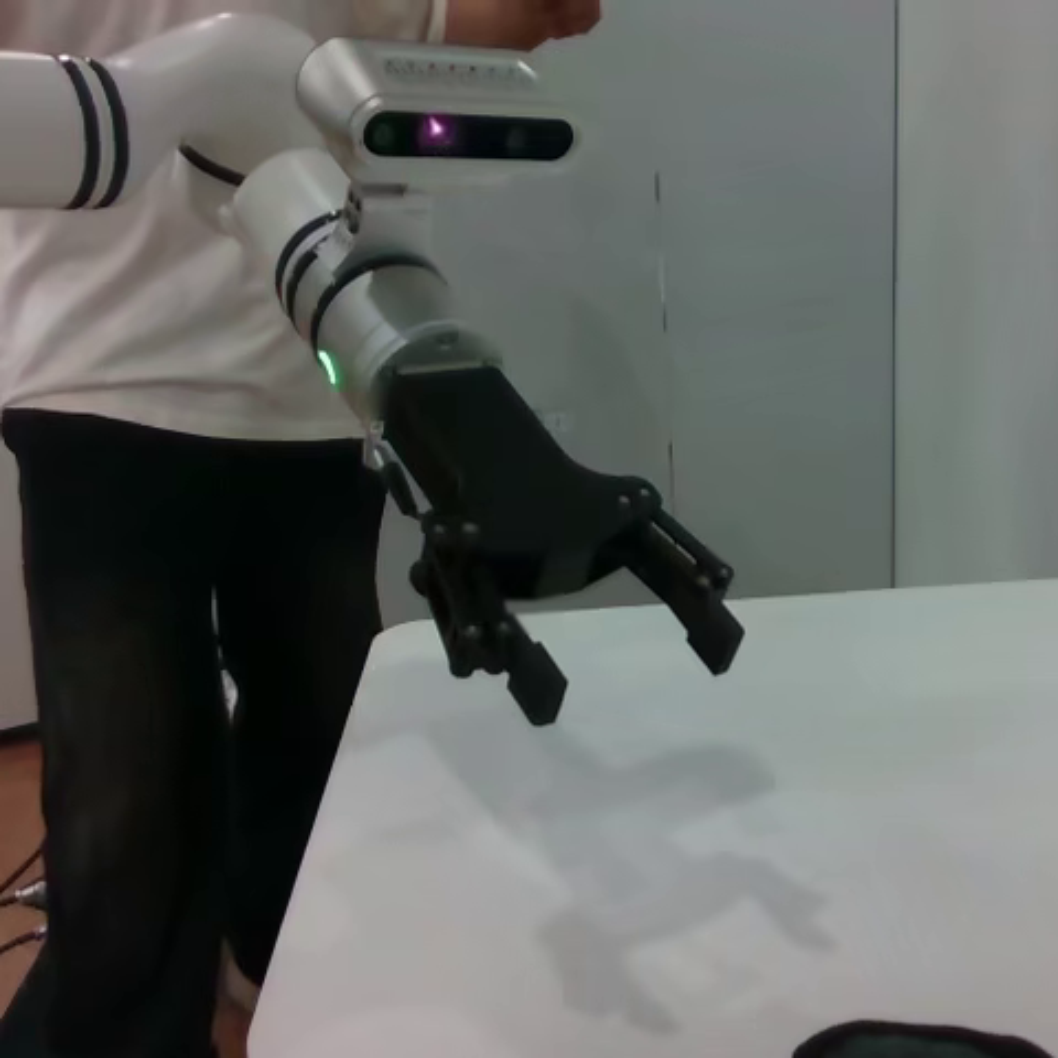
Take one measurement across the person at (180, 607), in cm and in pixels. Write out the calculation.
Physical span ≈ 32.9 cm
Edges: (29, 607), (378, 607)
Apparent span = 378 - 29 = 349 px
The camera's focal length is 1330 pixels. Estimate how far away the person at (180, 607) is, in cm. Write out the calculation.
Distance = focal length × physical span / apparent span = 1330 × 32.9 / 349 = 125.4 cm
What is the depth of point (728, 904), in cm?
50.0
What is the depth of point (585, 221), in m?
1.83
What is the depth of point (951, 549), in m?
1.87
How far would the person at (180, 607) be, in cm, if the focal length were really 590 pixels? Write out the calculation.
Distance = focal length × physical span / apparent span = 590 × 32.9 / 349 = 55.6 cm
